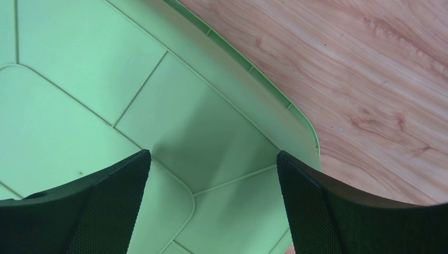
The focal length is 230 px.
Q1. To center the gripper on the teal bin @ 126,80, go left or right?
[A] right [B] left
A1. [B]

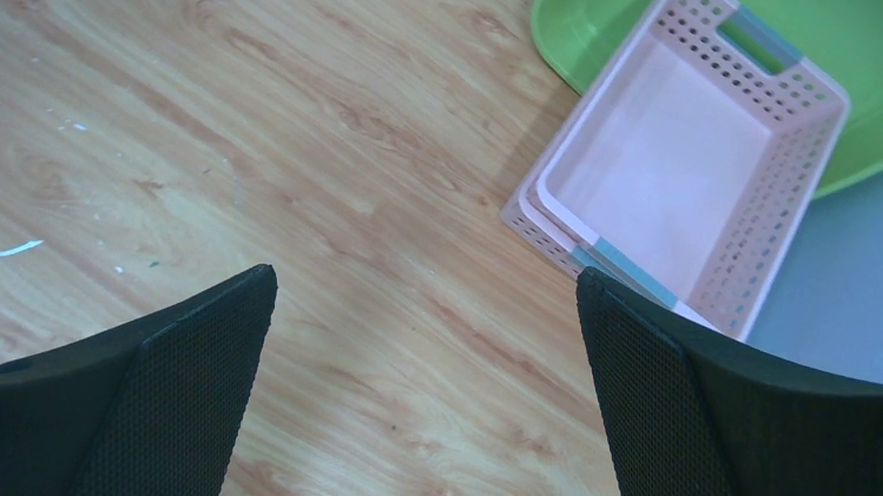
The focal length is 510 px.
Q2. To center the gripper on the pink basket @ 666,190, go left or right?
[A] left [B] right
A2. [B]

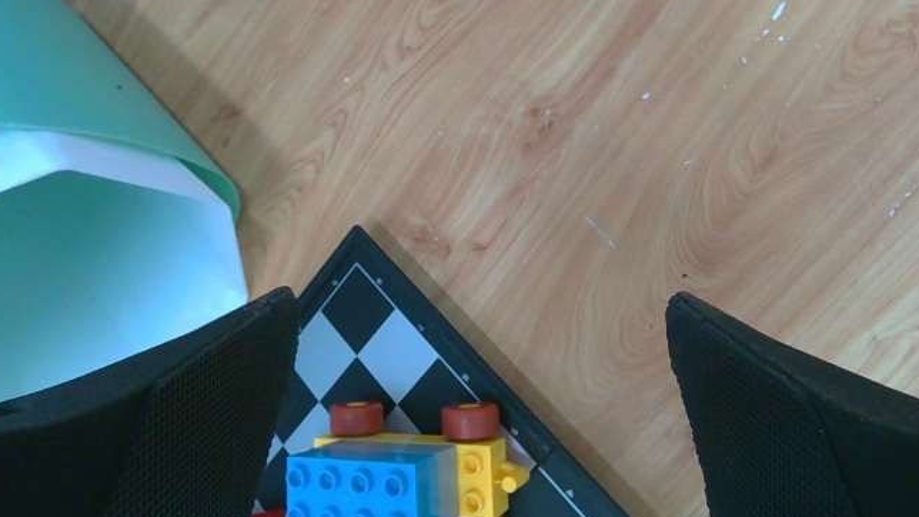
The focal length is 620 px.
Q3. To center the gripper on the toy brick car @ 386,489, go left or right?
[A] right [B] left
A3. [B]

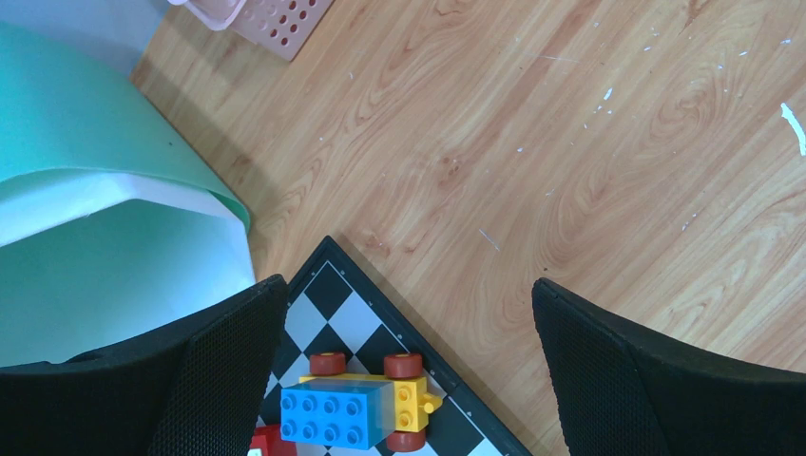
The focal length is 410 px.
Q4. To center the gripper on the pink basket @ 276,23, go left or right?
[A] right [B] left
A4. [B]

